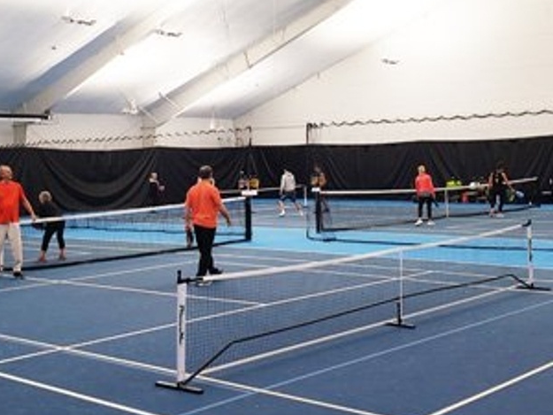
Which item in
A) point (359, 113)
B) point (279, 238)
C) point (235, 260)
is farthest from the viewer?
point (359, 113)

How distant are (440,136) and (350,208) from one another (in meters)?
5.87

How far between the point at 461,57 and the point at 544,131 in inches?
181

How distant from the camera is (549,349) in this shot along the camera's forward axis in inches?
349

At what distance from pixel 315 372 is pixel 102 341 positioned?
2661 millimetres

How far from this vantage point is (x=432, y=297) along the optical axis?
40.0ft

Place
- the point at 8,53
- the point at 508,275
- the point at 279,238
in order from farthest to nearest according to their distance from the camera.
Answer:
the point at 8,53 > the point at 279,238 > the point at 508,275

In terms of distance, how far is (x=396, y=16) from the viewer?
35.1m

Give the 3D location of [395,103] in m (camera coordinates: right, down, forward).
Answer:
(5.19, -4.59, 37.56)

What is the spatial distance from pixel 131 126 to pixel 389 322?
2841cm

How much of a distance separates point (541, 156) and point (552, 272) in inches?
767

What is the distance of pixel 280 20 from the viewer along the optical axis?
31.5 m

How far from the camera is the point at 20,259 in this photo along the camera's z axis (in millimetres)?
14547

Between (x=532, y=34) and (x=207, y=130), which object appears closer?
(x=532, y=34)

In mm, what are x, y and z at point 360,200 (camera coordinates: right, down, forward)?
(3841, -335, 39351)

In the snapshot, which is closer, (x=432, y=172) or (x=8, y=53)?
(x=8, y=53)

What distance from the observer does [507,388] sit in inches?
294

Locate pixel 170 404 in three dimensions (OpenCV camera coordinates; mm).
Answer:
(-882, 1632, 7110)

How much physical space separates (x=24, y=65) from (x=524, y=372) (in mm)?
23191

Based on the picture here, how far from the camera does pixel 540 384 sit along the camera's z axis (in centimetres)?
756

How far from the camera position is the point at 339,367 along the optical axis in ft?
27.3

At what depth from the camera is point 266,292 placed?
12747 mm

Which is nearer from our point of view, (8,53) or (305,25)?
(8,53)
